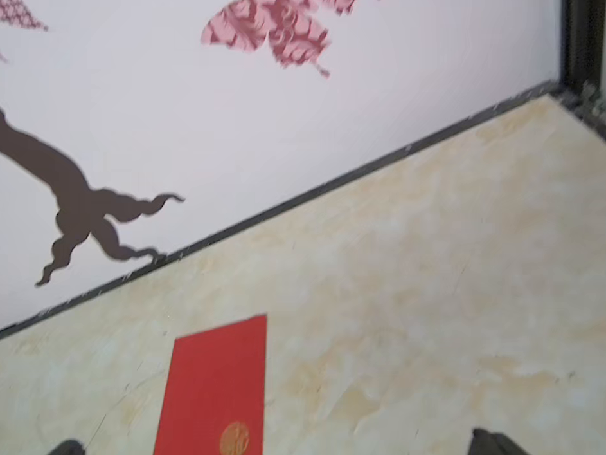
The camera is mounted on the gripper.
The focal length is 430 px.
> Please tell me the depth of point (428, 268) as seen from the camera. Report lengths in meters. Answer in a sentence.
Point (428, 268) lies at roughly 0.411 m from the camera.
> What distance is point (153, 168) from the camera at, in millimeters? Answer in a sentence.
In camera coordinates, point (153, 168) has a depth of 523 mm.
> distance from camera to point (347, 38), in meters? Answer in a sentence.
The distance from the camera to point (347, 38) is 0.467 m.
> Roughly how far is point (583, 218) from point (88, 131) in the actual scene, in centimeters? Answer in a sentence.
The distance of point (583, 218) from point (88, 131) is about 50.9 cm.
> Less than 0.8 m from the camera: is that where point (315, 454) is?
yes
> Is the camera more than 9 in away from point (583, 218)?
yes
